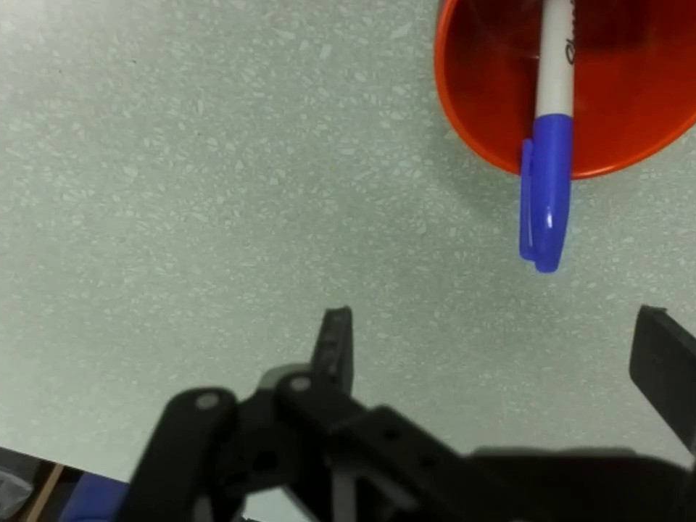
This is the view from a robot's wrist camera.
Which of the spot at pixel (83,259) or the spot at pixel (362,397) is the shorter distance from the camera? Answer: Of the spot at pixel (83,259) and the spot at pixel (362,397), the shallower in depth is the spot at pixel (83,259).
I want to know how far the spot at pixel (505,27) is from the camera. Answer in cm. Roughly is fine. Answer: The distance from the camera to the spot at pixel (505,27) is 22 centimetres.
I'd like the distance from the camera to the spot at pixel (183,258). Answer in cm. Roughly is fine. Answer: The distance between the lens and the spot at pixel (183,258) is 35 centimetres.
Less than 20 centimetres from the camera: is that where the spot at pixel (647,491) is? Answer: yes
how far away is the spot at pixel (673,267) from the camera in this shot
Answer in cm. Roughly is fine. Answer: In this image, the depth of the spot at pixel (673,267) is roughly 30 centimetres.
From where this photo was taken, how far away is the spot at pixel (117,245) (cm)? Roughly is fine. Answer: The spot at pixel (117,245) has a depth from the camera of 35 centimetres.
